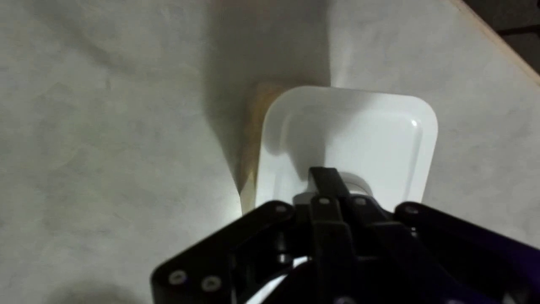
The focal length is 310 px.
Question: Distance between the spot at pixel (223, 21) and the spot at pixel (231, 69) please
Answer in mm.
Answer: 46 mm

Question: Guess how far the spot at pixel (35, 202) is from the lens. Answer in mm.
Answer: 324 mm

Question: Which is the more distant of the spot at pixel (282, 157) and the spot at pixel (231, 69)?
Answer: the spot at pixel (231, 69)

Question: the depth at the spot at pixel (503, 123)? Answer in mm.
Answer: 380 mm

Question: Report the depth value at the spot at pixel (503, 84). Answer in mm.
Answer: 363 mm

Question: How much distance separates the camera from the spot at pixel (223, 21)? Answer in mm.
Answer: 299 mm

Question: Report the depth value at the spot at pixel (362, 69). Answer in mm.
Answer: 332 mm

